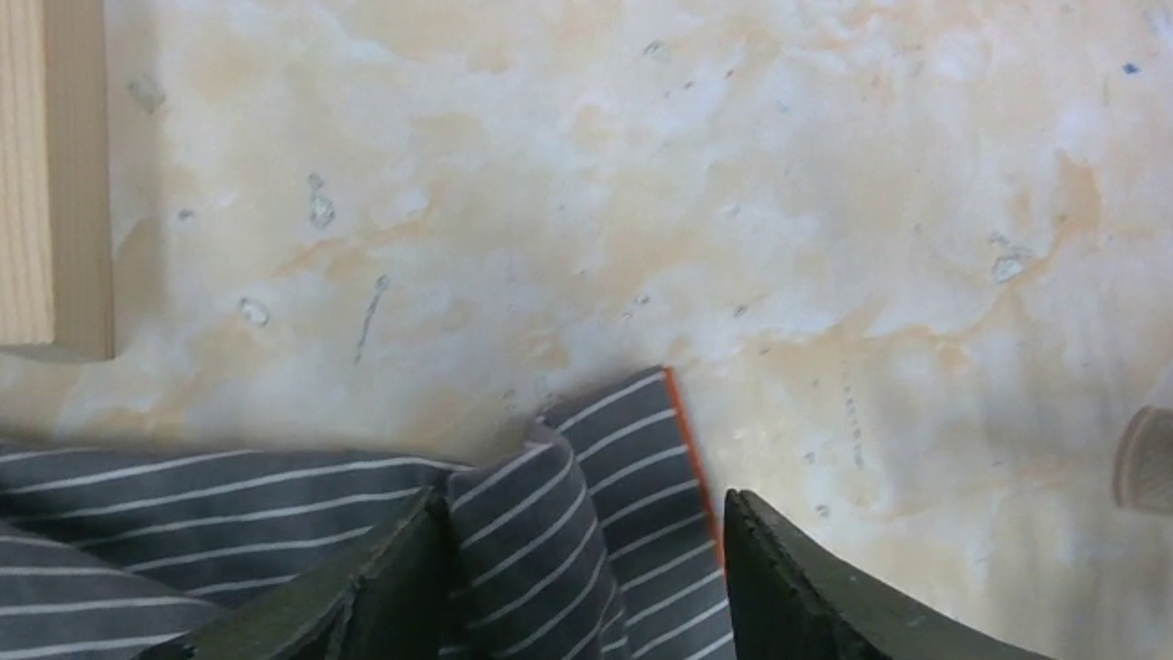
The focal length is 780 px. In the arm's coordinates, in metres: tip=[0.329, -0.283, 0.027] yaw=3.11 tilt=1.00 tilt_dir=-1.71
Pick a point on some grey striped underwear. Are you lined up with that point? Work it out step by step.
Grey striped underwear: at (45, 556)
Going straight down, the gripper lands at: (585, 512)
Error right in the picture ≈ -0.086 m
Error up in the picture ≈ -0.007 m
Picture right, in the arm's axes = (cos(yaw), sin(yaw)) = (cos(3.11), sin(3.11)) = (-1.000, 0.032)
Picture up, in the arm's axes = (-sin(yaw), cos(yaw)) = (-0.032, -1.000)
Move = error right × picture right + error up × picture up = -0.086 × (-1.000, 0.032) + (-0.007) × (-0.032, -1.000) = (0.086, 0.004) m
Target = tip + move = (0.329, -0.283) + (0.086, 0.004) = (0.415, -0.279) m
Length of the move = √(0.086² + 0.004²) = 0.086 m
Lined up (within 0.02 m)? 0.086 ≥ 0.02, so no
